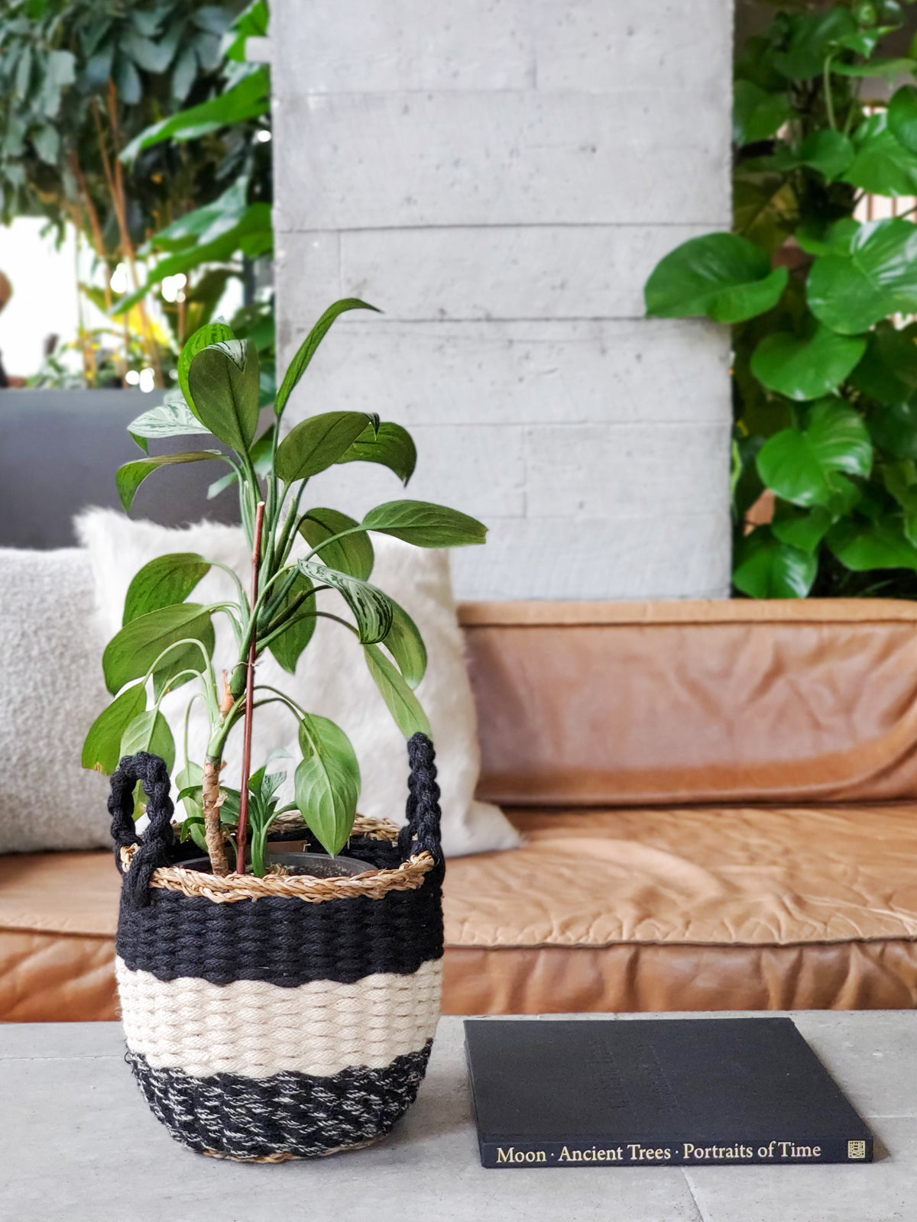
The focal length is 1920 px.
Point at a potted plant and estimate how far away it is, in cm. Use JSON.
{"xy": [254, 929], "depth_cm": 135.5}
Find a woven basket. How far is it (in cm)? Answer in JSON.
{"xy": [278, 981], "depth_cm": 135.6}
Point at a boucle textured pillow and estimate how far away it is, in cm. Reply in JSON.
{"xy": [325, 671], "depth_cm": 242.1}
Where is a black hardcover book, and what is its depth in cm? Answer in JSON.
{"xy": [656, 1095], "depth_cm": 150.0}
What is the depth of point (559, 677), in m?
2.80
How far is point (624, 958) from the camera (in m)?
2.12
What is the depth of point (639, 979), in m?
2.12
